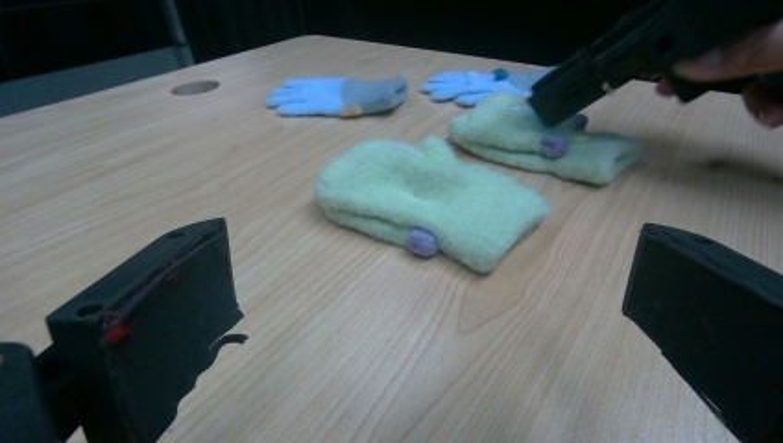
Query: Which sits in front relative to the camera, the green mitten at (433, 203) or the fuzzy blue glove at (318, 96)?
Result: The green mitten.
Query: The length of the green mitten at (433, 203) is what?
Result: About 4.1 inches.
